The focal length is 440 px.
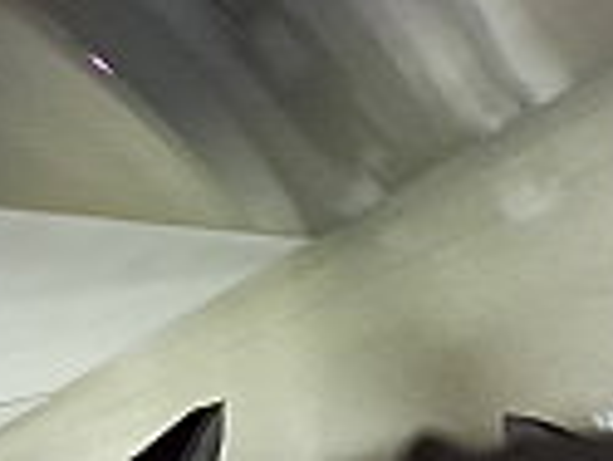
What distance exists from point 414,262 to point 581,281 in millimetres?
258

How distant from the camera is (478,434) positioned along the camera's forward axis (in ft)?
2.414

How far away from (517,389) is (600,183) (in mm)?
346

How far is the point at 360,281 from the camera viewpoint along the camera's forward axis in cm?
86.4

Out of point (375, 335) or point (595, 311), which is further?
point (375, 335)

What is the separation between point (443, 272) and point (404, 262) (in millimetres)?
73

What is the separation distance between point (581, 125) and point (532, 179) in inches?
4.04

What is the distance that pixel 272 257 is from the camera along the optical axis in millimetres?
885

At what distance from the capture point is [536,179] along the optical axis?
706 millimetres

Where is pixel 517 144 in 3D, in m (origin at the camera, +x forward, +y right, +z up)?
(0.722, 0.342, 0.140)

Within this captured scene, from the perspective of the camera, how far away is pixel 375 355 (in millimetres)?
843

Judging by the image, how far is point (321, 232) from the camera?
2.625 feet

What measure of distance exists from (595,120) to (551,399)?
43.2 centimetres

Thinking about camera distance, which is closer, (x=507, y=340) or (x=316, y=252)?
(x=507, y=340)

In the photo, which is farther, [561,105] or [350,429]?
[350,429]

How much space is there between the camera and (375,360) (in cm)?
84.2

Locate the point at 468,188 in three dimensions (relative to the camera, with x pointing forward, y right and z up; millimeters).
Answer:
(760, 277, 72)

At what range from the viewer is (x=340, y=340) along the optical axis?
2.896ft

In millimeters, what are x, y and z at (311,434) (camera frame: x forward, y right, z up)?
(908, 10, -419)

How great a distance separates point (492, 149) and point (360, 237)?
0.284m

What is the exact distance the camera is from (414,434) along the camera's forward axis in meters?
0.790
